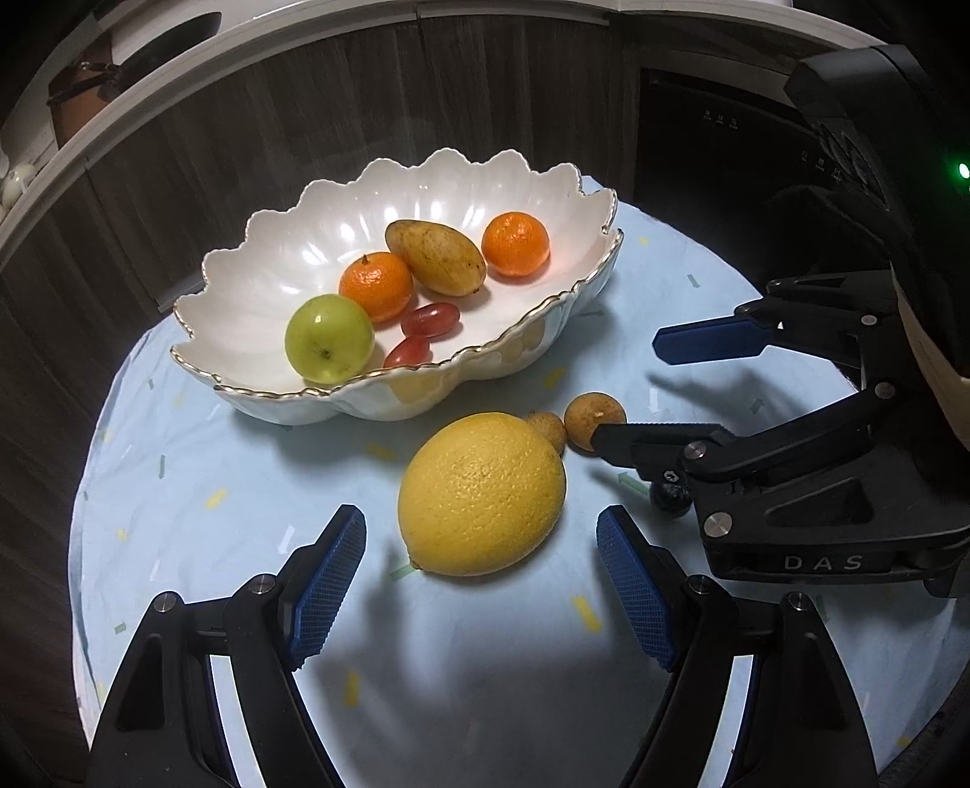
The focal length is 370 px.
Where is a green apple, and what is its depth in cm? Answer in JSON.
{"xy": [328, 340], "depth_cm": 16.6}
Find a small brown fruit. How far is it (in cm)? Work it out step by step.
Location: (594, 408)
Endpoints: (568, 437), (613, 398)
Size in the image = sqrt((613 - 568)^2 + (437 - 398)^2) = 60 px
True size ≈ 2.6 cm
Distance = focal length * true size / size in the image = 370 * 2.6 / 60 = 16.0 cm
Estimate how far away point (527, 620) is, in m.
0.121
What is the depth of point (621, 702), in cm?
9.6
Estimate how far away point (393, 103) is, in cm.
41.6
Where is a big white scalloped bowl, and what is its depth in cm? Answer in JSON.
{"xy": [294, 256], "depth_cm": 26.0}
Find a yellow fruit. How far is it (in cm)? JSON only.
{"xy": [483, 491], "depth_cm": 10.7}
